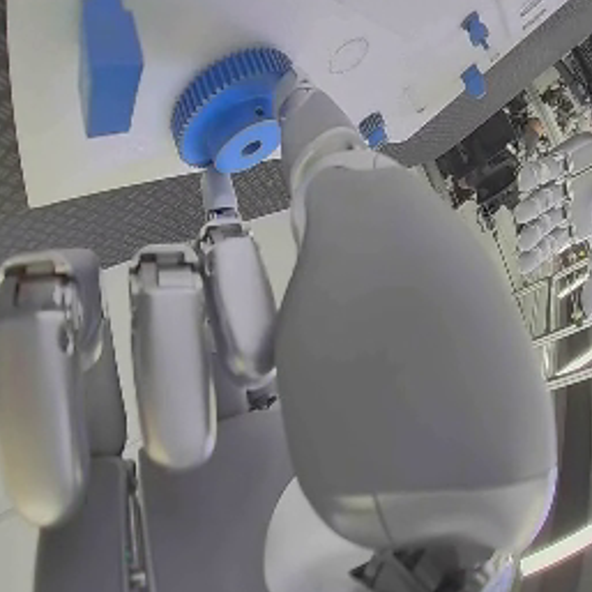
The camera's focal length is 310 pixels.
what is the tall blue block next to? it's next to the blue gear, on the white surface.
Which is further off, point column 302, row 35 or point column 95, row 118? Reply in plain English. Comparing point column 95, row 118 and point column 302, row 35, the more distant object is point column 302, row 35.
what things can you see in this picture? a grey robot hand, a blue gear, a blue block, some small blue pieces, a white surface
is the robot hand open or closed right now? it's partly closed, with the thumb and a finger pinched toward each other.
